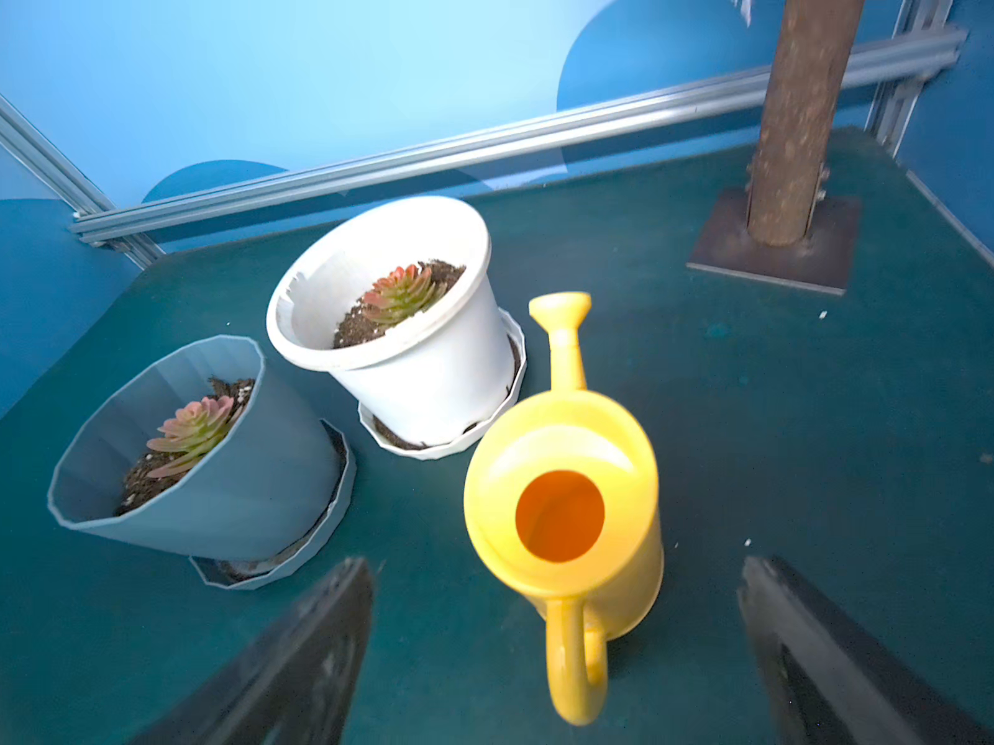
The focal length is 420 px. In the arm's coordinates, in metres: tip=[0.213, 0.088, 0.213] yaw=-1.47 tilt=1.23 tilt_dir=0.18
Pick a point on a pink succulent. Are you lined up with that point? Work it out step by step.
Pink succulent: pixel (190, 432)
Spot straight below the gripper: (625, 704)
Offset right in the image ≈ -0.292 m
Offset up in the image ≈ 0.137 m
Image right, in the arm's axes = (cos(yaw), sin(yaw)) = (cos(-1.47), sin(-1.47)) = (0.101, -0.995)
Image up, in the arm's axes = (-sin(yaw), cos(yaw)) = (0.995, 0.101)
Move = offset right × image right + offset up × image up = -0.292 × (0.101, -0.995) + 0.137 × (0.995, 0.101) = (0.107, 0.304) m
New position = tip + move = (0.213, 0.088) + (0.107, 0.304) = (0.320, 0.392) m
Distance to move = √(0.107² + 0.304²) = 0.322 m
Lined up (within 0.02 m)? 0.322 ≥ 0.02, so no
